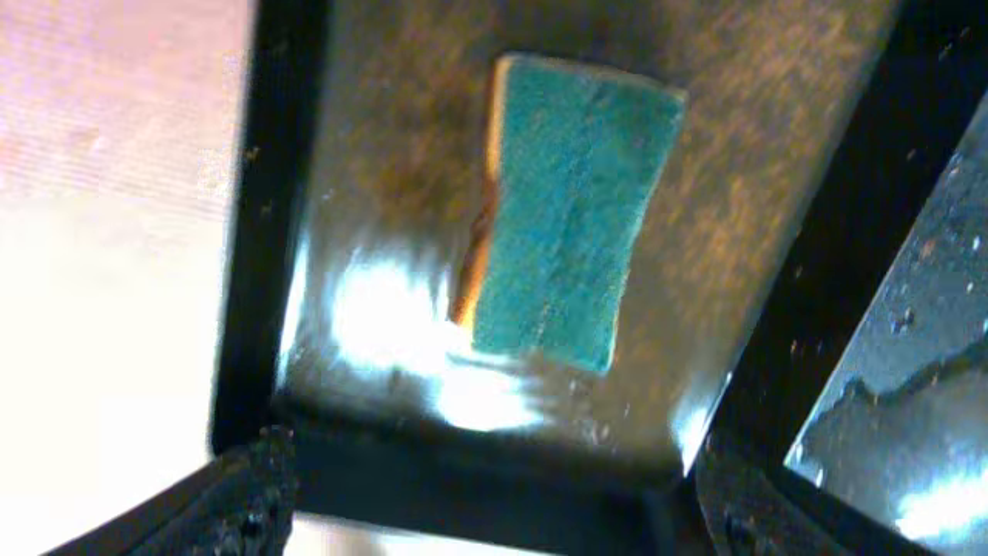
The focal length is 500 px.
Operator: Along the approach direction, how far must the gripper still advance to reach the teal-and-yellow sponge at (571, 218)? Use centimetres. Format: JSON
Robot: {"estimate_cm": 6.8}
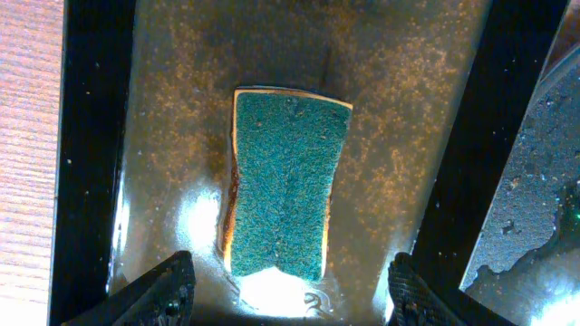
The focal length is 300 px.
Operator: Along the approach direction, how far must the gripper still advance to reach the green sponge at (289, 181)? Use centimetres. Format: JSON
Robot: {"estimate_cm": 4.5}
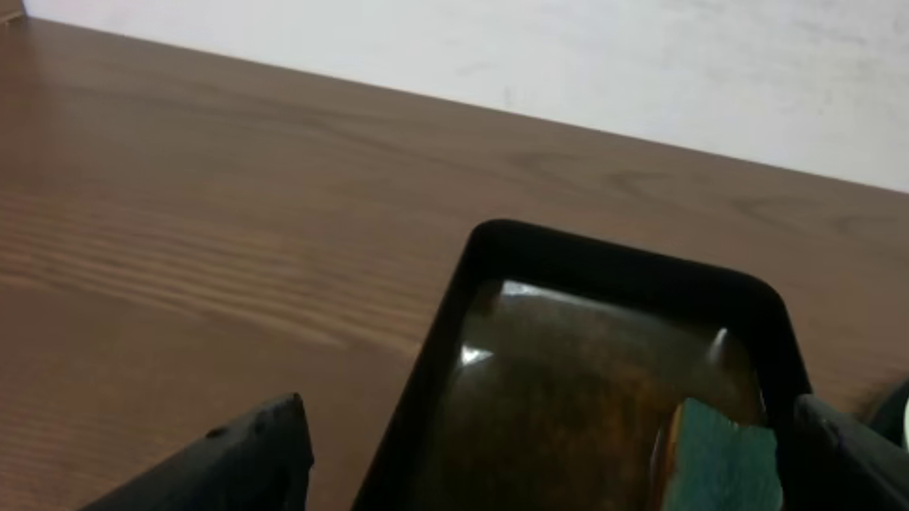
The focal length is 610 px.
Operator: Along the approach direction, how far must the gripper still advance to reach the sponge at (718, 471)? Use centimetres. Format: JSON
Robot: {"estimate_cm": 10.9}
